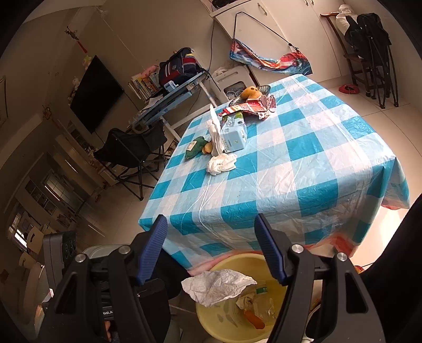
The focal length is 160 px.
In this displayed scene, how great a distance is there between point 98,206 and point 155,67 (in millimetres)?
2733

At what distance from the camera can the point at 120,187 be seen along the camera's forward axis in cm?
230.0

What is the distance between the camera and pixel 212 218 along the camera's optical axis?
24.0cm

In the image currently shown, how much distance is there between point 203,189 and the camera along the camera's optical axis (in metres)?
0.292

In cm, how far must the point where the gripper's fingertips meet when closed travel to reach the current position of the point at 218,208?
10.8

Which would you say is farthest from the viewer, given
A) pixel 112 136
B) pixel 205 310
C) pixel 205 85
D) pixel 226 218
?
pixel 205 85

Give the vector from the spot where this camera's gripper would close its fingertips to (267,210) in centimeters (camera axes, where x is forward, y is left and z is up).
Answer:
(7.1, -7.2, -0.8)

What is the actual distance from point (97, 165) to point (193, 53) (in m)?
2.312

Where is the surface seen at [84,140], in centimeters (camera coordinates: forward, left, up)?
(247.5, 255.3, 73.1)

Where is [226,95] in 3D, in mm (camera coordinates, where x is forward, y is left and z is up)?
(1314, -137, 730)

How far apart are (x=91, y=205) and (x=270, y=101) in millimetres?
4258

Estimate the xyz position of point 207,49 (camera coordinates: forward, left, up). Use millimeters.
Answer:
(1187, 27, 1211)

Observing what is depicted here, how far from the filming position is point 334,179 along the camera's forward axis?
15.3 centimetres

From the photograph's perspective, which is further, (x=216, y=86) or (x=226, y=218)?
(x=216, y=86)

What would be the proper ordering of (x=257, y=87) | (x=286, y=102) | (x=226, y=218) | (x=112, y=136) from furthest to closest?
(x=112, y=136) → (x=257, y=87) → (x=286, y=102) → (x=226, y=218)

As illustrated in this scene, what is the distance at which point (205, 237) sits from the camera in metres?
0.296

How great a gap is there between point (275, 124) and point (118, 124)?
2.356 meters

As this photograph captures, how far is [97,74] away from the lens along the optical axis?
136.4 cm

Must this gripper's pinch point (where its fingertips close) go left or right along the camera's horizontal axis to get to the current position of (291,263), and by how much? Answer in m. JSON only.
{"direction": "right", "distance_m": 0.039}

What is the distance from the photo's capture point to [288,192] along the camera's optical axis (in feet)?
0.610

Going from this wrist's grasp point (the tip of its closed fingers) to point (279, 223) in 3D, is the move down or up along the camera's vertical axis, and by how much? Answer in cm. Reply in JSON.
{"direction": "down", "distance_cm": 3.1}

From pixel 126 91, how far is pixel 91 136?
4.446 ft

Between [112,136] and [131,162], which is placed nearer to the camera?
[112,136]

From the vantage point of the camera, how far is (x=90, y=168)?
3195 mm

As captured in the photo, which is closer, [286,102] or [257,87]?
[286,102]

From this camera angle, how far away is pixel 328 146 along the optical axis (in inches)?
7.36

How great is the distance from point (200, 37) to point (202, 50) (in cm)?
14.1
